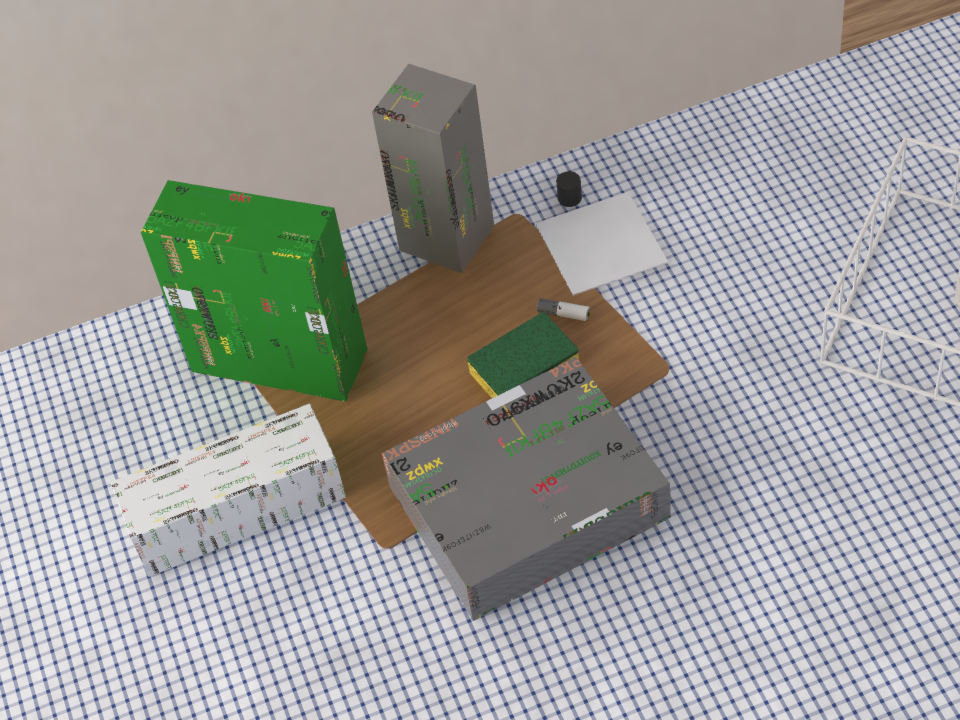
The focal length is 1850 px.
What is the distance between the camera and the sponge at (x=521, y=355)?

1.75 meters.

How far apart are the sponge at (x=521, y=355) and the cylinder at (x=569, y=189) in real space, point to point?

0.21 meters.

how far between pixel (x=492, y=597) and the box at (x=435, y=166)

0.41 meters.

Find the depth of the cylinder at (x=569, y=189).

1.87 meters.

